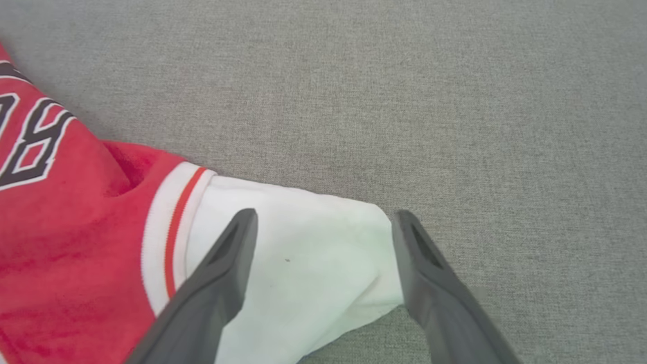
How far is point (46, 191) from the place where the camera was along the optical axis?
0.503ft

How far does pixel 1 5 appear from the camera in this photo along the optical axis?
0.271m

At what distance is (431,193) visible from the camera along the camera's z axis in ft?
0.634

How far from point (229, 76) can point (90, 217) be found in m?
0.119

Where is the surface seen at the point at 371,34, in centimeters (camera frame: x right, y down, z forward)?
(3.5, -10.8, 24.5)

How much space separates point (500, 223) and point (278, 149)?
13.0cm

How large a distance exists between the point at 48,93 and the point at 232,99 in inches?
4.96

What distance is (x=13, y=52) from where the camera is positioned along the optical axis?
0.786 ft

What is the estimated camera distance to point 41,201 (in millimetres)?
152

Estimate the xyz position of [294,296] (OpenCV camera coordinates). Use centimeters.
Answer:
(-1.2, 4.7, 14.4)

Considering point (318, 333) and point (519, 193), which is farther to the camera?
point (519, 193)

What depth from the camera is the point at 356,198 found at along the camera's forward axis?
0.191 m

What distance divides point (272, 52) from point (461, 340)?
0.213m

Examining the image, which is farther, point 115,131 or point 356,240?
point 115,131

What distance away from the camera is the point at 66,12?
260mm

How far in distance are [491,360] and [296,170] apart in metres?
0.145

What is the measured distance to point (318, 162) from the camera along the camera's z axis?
0.651 feet

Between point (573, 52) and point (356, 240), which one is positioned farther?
point (573, 52)

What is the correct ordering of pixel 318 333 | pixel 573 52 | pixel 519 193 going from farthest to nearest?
pixel 573 52, pixel 519 193, pixel 318 333

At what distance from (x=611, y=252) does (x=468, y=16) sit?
0.187 metres

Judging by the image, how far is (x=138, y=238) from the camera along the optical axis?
5.99 inches

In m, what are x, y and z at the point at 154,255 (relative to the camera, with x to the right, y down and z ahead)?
(-0.074, 0.032, 0.151)

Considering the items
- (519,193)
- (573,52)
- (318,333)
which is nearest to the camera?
(318,333)
